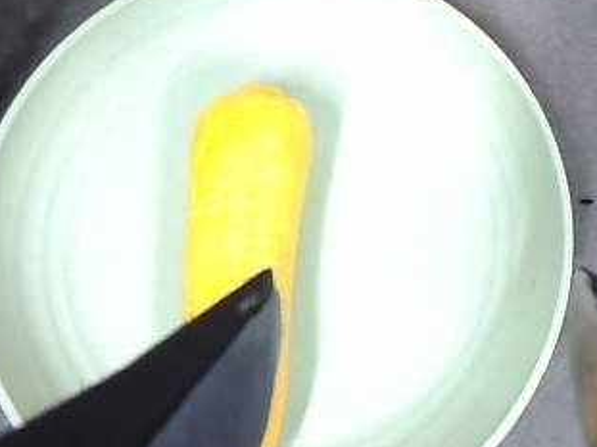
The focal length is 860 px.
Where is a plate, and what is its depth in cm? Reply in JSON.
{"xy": [453, 144], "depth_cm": 32.5}
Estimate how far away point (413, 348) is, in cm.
30.9
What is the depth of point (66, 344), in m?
0.299
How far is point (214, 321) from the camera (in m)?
0.109
